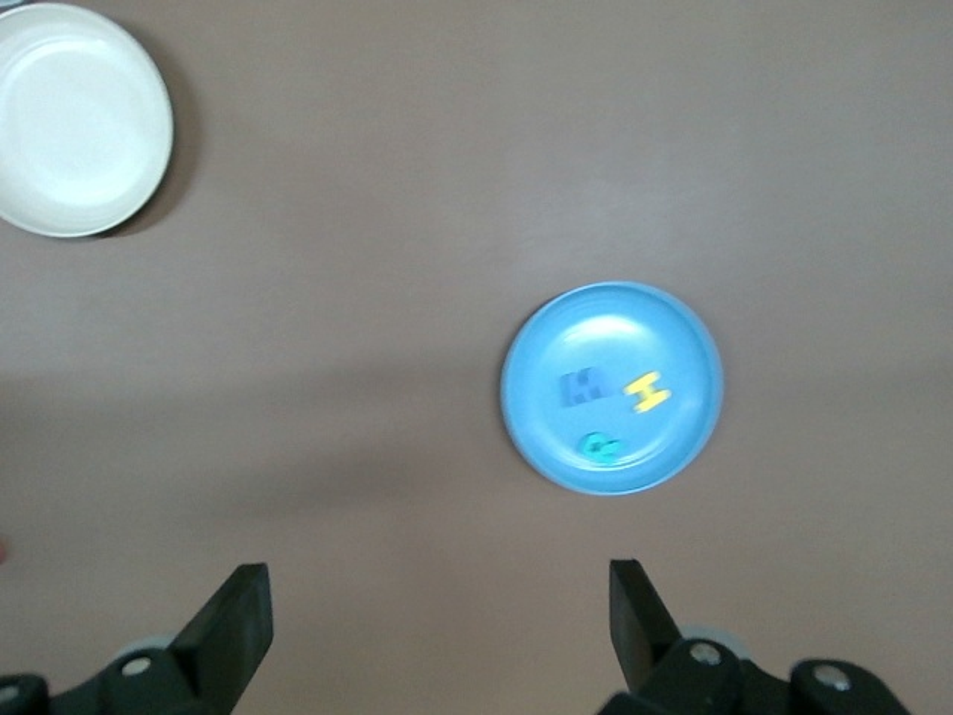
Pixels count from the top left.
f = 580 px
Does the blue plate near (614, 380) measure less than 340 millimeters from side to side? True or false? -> True.
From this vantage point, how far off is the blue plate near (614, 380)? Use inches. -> About 21.4 inches.
